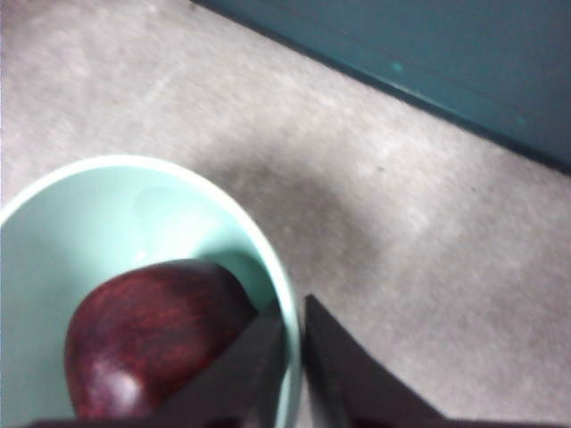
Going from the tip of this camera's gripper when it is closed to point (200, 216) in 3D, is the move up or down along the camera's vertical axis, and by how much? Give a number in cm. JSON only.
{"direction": "up", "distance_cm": 2.8}

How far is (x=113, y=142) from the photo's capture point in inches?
7.56

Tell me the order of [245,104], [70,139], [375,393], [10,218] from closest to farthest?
1. [375,393]
2. [10,218]
3. [245,104]
4. [70,139]

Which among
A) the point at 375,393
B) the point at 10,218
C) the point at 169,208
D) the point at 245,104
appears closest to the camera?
the point at 375,393

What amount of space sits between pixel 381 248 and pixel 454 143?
4.9 centimetres

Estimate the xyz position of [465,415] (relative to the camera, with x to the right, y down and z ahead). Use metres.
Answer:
(0.060, 0.070, 0.140)

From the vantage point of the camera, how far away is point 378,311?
0.15 metres

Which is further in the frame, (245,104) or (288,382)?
(245,104)

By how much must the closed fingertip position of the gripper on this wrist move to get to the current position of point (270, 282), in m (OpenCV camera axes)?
(-0.009, -0.005, 0.021)

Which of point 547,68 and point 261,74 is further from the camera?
point 261,74

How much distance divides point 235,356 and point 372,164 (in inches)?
3.92

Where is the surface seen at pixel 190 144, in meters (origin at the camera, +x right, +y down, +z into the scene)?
(-0.046, -0.031, 0.182)

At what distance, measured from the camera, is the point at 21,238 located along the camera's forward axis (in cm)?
13.3

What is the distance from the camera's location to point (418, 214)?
0.503 feet

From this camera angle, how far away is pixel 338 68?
0.17 metres

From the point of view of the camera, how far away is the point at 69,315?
15.3cm

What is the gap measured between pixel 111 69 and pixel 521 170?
0.19 meters

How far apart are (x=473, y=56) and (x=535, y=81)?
24 millimetres

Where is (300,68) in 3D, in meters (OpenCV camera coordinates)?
(0.003, -0.062, 0.174)

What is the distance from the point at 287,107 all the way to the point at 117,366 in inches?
4.62

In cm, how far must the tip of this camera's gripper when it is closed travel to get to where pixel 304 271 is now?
3.8

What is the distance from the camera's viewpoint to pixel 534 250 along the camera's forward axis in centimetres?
14.2

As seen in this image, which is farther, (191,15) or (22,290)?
(191,15)

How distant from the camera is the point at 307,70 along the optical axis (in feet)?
0.57

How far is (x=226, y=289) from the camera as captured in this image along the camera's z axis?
13.2 cm

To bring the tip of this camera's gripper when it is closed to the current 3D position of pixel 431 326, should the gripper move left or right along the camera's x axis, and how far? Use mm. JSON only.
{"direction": "right", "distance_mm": 49}

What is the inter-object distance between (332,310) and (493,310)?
5.7 centimetres
